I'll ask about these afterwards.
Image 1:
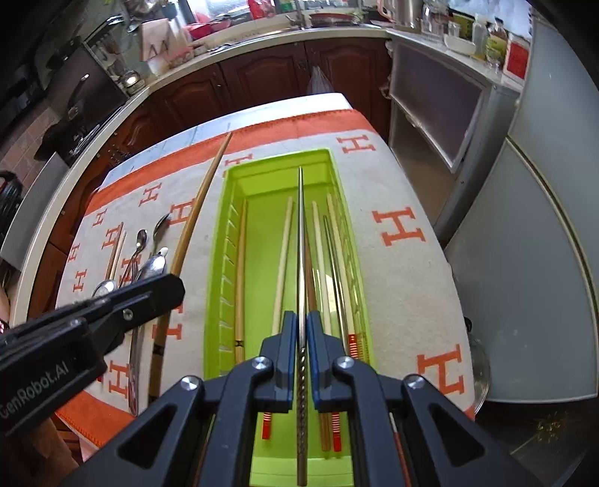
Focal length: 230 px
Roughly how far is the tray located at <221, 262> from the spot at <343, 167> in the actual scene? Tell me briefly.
Straight line: 19.1 centimetres.
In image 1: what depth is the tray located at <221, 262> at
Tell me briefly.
19.1 centimetres or so.
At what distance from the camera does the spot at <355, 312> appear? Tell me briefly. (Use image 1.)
Maybe 17.0 centimetres.
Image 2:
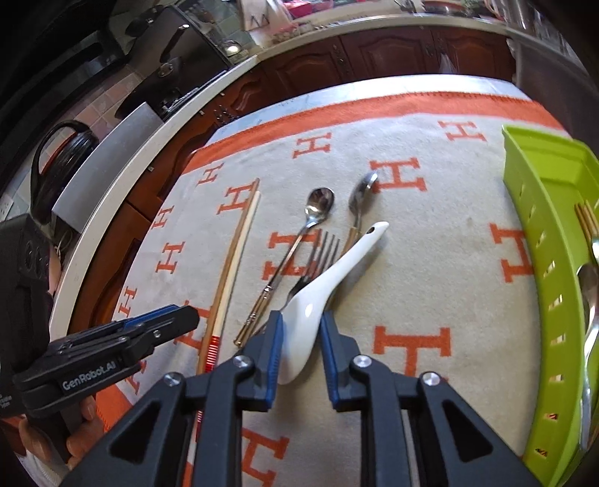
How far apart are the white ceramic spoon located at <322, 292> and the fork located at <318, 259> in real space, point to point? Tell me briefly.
About 4.7 centimetres.
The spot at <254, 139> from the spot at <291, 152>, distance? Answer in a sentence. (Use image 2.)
I'd say 10.8 centimetres.
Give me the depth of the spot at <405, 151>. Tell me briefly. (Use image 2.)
Looks like 18.5 centimetres.
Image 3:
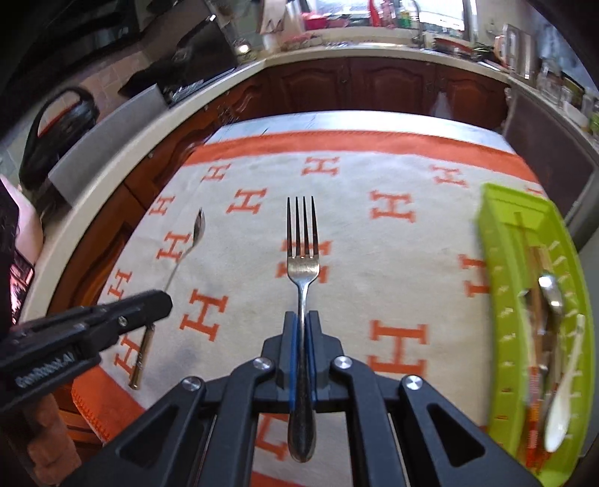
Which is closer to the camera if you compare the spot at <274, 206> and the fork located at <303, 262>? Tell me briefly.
The fork located at <303, 262>, I think.
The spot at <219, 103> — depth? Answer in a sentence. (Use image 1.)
It's about 82.7 centimetres away.
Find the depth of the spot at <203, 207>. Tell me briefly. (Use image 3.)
Somewhere near 29.2 centimetres.
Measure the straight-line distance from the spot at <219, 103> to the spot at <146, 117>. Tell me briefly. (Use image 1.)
Straight line: 34.5 centimetres.
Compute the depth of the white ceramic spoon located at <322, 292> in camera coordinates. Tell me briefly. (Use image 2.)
Estimated at 12.1 centimetres.
